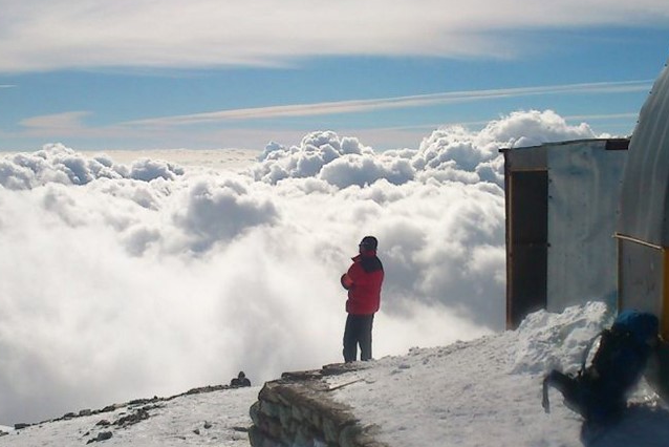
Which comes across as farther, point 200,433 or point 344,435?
point 200,433

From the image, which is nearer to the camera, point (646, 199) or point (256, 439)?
point (646, 199)

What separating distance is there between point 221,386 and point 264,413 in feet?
17.6

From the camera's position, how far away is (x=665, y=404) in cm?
670

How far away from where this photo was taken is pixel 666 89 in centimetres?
733

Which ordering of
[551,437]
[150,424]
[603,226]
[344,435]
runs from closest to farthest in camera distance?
1. [551,437]
2. [344,435]
3. [603,226]
4. [150,424]

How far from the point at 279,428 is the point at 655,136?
5.42 meters

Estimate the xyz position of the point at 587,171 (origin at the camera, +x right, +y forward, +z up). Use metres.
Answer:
(3.22, 9.52, 0.66)

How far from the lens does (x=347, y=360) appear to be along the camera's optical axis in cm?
1268

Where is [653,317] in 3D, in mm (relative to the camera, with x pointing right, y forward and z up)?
(2834, 6627, -835)

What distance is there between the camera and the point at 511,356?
8.26 meters

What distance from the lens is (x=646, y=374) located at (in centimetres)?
707

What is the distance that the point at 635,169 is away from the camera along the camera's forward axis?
7486 millimetres

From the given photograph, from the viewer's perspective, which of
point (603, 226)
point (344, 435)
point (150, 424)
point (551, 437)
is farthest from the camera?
point (150, 424)

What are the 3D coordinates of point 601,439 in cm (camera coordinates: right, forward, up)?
(223, 620, -180)

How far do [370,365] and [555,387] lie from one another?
12.0 feet

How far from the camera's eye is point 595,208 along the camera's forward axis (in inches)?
372

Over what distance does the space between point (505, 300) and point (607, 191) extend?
329 cm

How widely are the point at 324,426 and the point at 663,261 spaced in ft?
12.6

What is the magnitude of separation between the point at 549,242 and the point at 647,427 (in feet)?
14.3

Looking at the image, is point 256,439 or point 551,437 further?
point 256,439

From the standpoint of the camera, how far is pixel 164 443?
33.5 feet

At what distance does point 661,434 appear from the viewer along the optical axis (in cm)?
608
